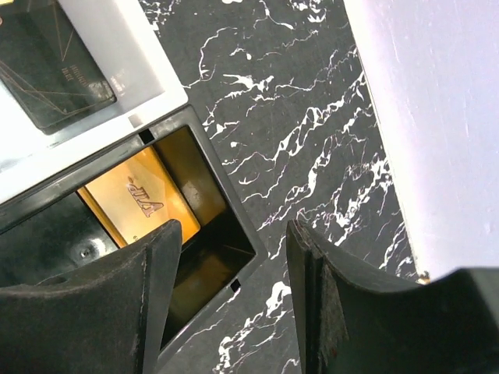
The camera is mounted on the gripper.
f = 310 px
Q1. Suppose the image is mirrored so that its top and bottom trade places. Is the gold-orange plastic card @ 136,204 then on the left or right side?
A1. Left.

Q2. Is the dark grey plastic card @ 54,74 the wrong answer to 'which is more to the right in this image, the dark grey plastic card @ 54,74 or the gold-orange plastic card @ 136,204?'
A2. Yes.

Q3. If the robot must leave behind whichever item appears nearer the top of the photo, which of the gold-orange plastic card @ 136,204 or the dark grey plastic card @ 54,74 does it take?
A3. The gold-orange plastic card.

